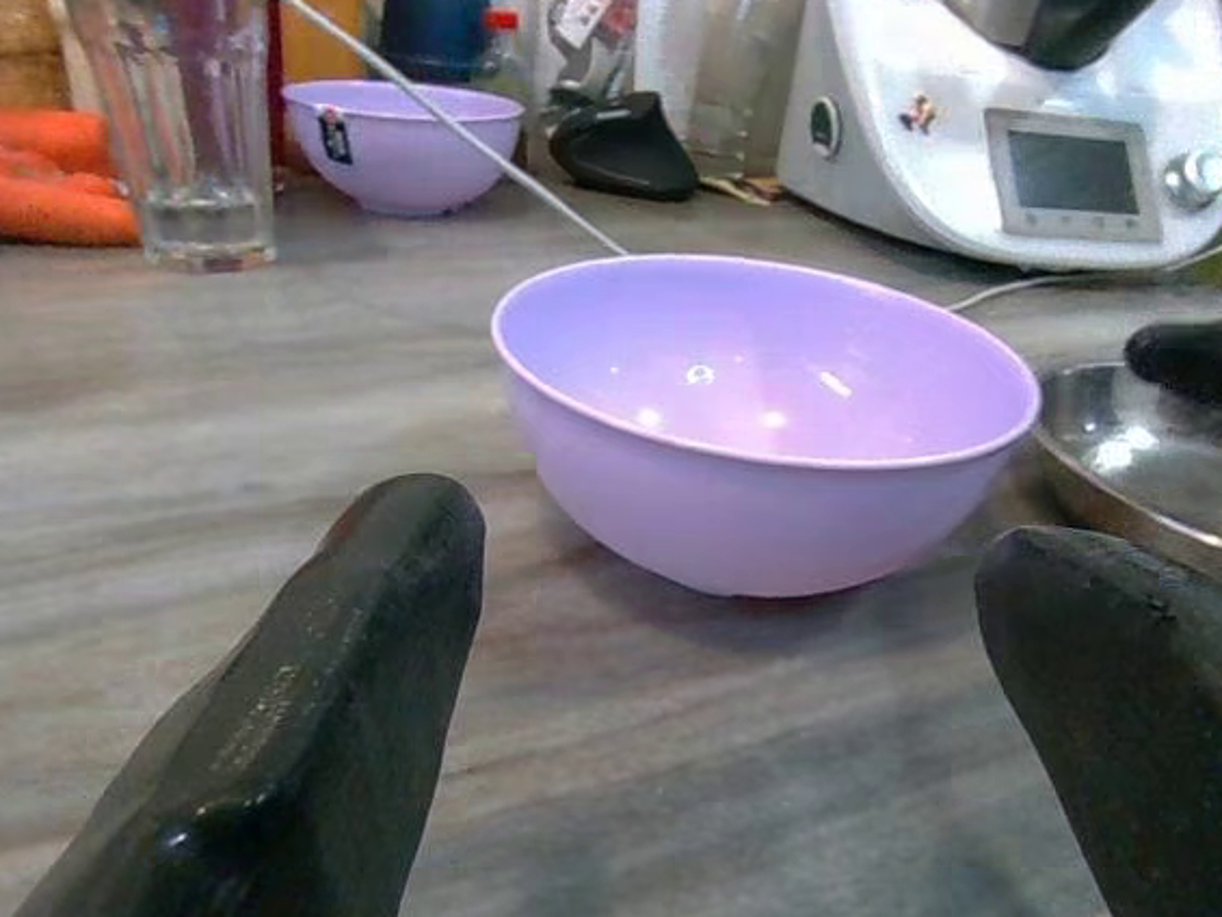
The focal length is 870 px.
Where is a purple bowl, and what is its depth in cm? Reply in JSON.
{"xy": [762, 422], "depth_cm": 28.6}
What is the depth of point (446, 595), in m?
0.09
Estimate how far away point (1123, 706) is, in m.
0.08
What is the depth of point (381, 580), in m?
0.07
